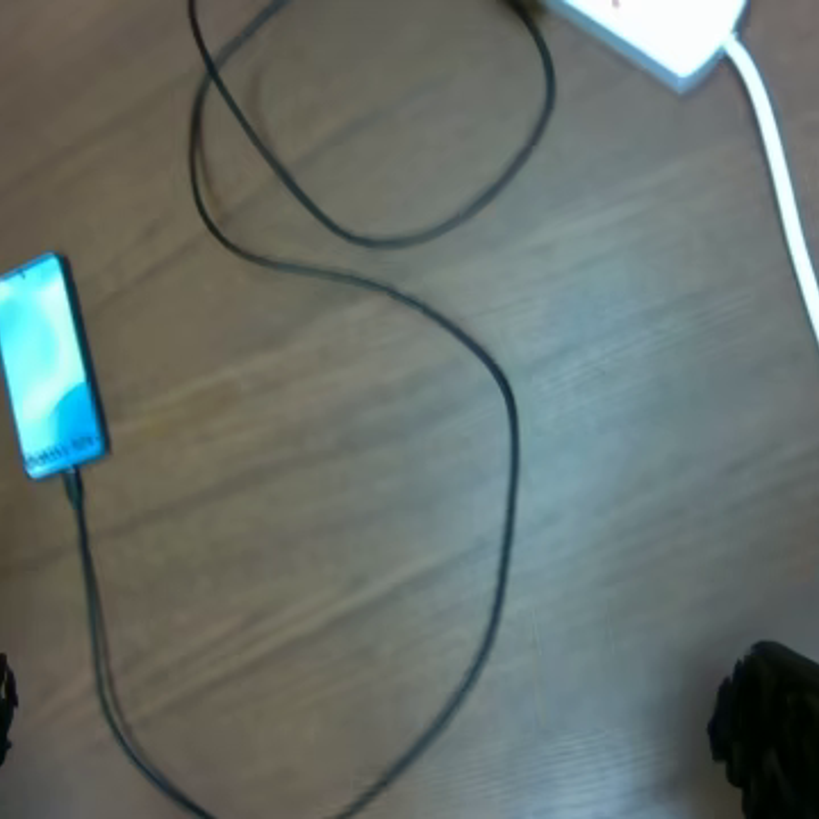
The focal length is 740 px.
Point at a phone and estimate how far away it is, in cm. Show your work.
Position in the image: (30, 294)
Edges: (23, 266), (69, 468)
Apparent span = sqrt((69 - 23)^2 + (468 - 266)^2) = 207 px
Actual span: about 15.9 cm
Distance from the camera = focal length * actual span / apparent span = 740 * 15.9 / 207 = 56.8 cm
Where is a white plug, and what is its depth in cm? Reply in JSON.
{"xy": [667, 32], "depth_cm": 39.6}
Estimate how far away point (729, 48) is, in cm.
39.5
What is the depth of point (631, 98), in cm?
42.6
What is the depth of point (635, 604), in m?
0.412
